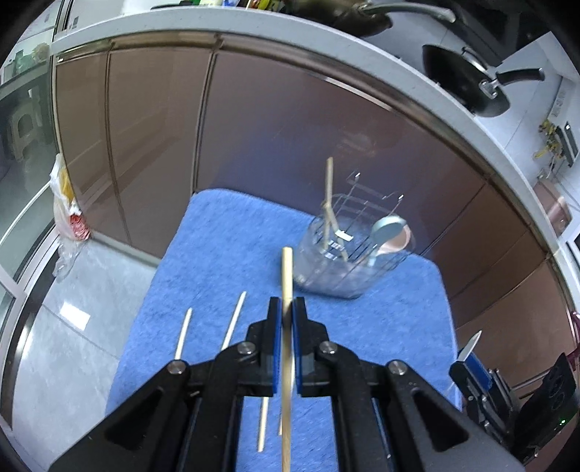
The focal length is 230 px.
1. Are the camera and point column 410, row 126 more than 70 centimeters apart? Return a boolean.
False
2. Point column 421, row 350 is it farther from camera than point column 357, row 202? Return a boolean.
False
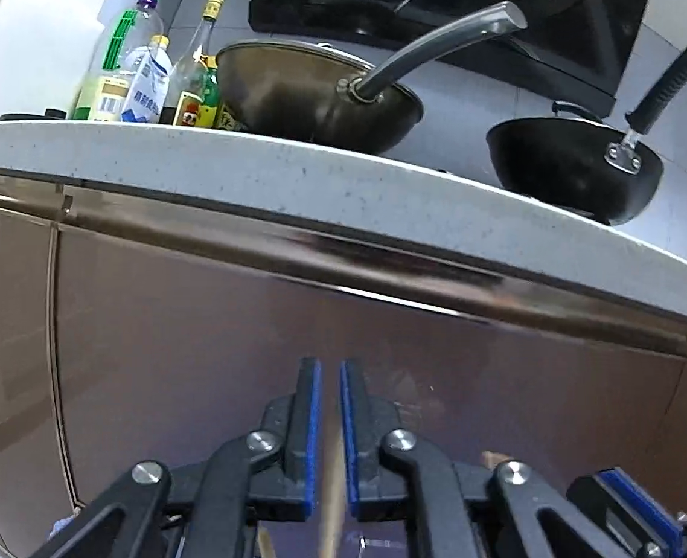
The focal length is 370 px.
3. Are the camera and point column 86, row 264 more than 51 centimeters apart? Return a boolean.
False
4. Point column 563, row 168 is it farther from camera than point column 25, row 381? Return a boolean.
True
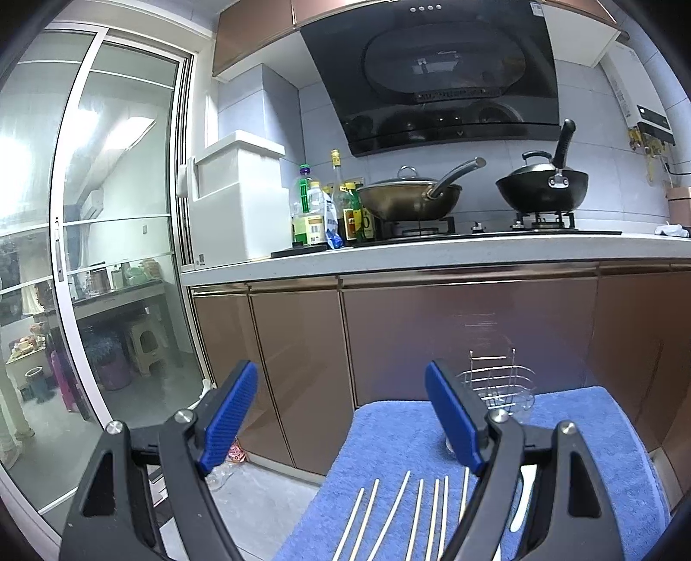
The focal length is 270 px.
5. Are the camera and point column 327, row 414 more than 100 centimeters apart? Return a boolean.
False
6. Point column 367, row 157 is it farther from camera than point column 379, row 186? Return a boolean.
True
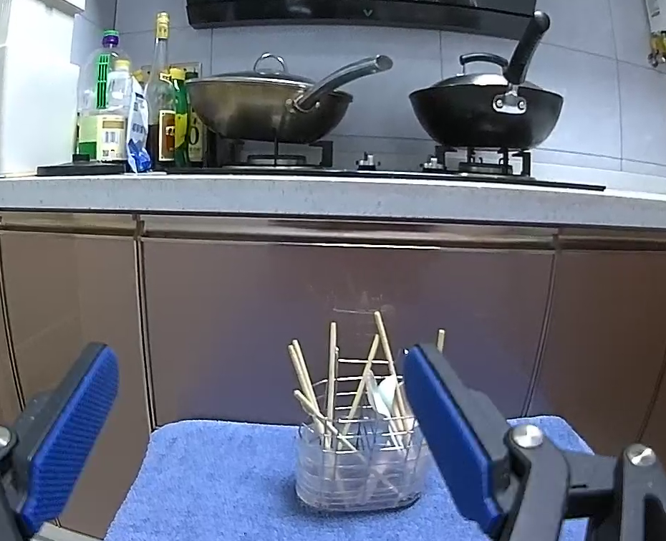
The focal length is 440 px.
7. Are the camera and point column 493, row 13 more than 200 centimeters apart? Return a boolean.
False
8. Point column 98, row 503 is it farther from camera than point column 209, row 67? Return a boolean.
False
